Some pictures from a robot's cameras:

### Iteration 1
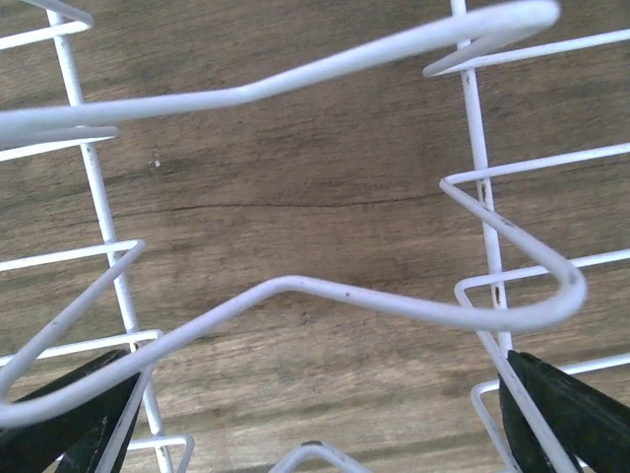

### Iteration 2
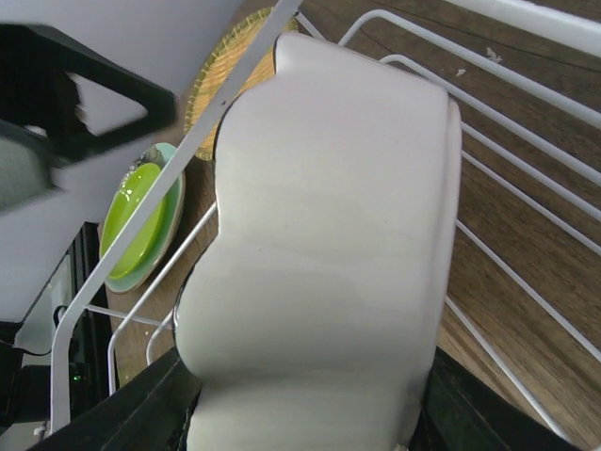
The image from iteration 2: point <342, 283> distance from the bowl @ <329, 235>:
0.9 cm

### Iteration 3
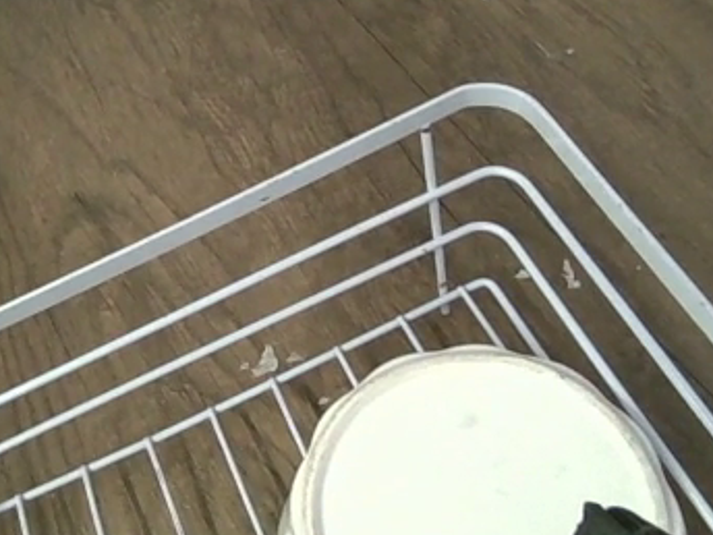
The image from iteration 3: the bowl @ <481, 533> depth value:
26.0 cm
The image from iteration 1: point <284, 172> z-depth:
13.1 cm
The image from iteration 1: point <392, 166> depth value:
13.0 cm
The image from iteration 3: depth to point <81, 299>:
39.2 cm
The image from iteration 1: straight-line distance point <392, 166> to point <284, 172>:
3.6 cm
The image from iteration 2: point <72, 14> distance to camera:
47.4 cm
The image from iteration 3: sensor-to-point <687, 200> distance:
38.7 cm
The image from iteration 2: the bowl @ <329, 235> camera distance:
7.0 cm
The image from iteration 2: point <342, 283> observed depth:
7.0 cm
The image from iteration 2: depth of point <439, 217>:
7.3 cm
